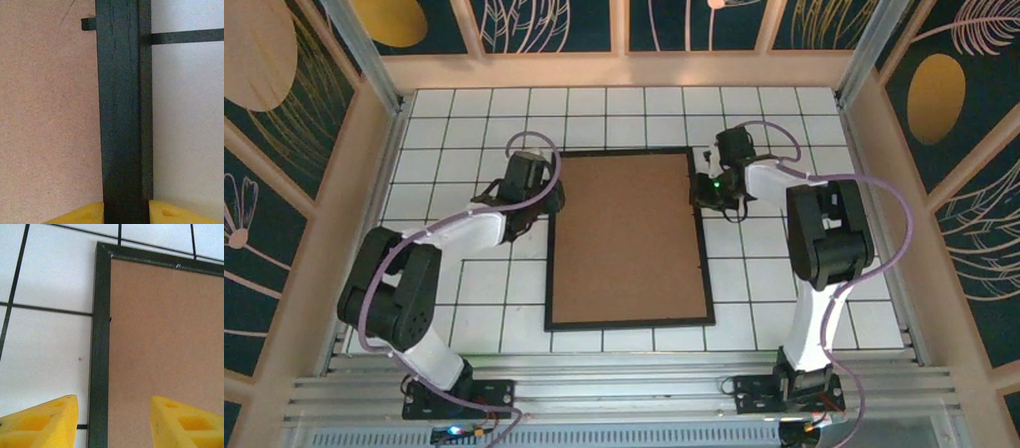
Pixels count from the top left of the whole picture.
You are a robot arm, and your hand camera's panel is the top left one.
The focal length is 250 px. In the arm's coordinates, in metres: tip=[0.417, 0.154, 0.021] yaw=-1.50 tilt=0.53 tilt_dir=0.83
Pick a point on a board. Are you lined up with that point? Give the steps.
Board: pixel (9, 95)
Where the gripper would land: (126, 214)
Error right in the image ≈ -0.056 m
Error up in the image ≈ 0.045 m
Image right, in the arm's axes = (cos(yaw), sin(yaw)) = (cos(-1.50), sin(-1.50)) = (0.071, -0.997)
Image up, in the arm's axes = (-sin(yaw), cos(yaw)) = (0.997, 0.071)
Move = error right × image right + error up × image up = -0.056 × (0.071, -0.997) + 0.045 × (0.997, 0.071) = (0.041, 0.059) m
Goal = tip + move = (0.417, 0.154) + (0.041, 0.059) = (0.458, 0.213) m
Distance to move = √(0.041² + 0.059²) = 0.072 m
Lined up (within 0.02 m)? 0.072 ≥ 0.02, so no
